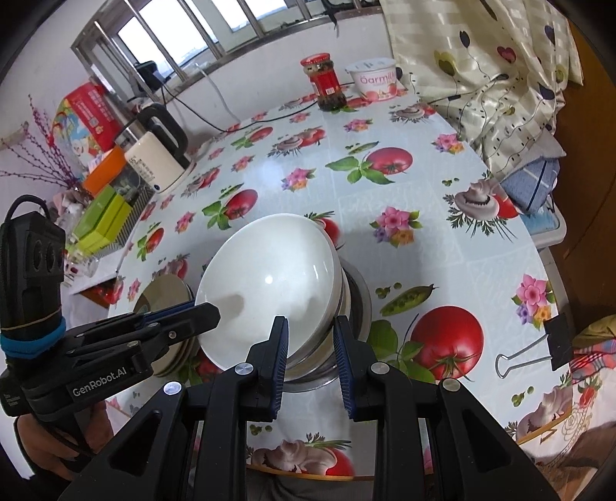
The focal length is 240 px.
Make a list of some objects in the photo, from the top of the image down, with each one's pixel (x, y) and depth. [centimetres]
glass jar with red lid: [319, 67], 35.9 cm
pink and white cup: [375, 79], 36.5 cm
electric kettle: [153, 143], 45.1 cm

